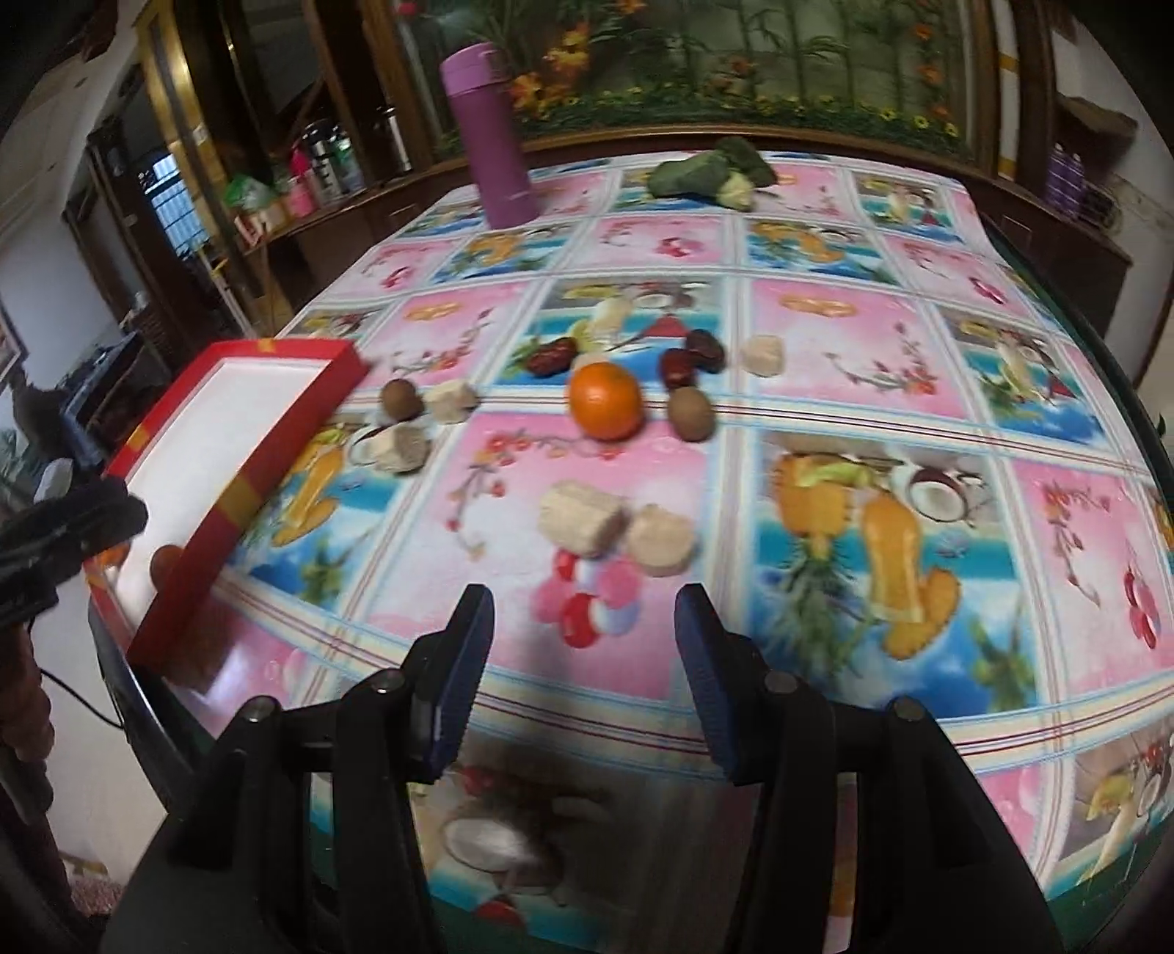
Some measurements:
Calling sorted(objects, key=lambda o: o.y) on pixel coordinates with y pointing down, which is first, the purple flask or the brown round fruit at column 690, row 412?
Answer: The purple flask.
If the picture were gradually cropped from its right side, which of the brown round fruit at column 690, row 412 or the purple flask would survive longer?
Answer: The purple flask.
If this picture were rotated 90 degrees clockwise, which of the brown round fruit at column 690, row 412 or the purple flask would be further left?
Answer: The brown round fruit.
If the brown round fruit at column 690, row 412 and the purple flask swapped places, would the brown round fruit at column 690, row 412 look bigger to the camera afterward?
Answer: No.
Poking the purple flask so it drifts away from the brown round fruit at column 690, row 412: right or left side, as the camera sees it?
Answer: Right.
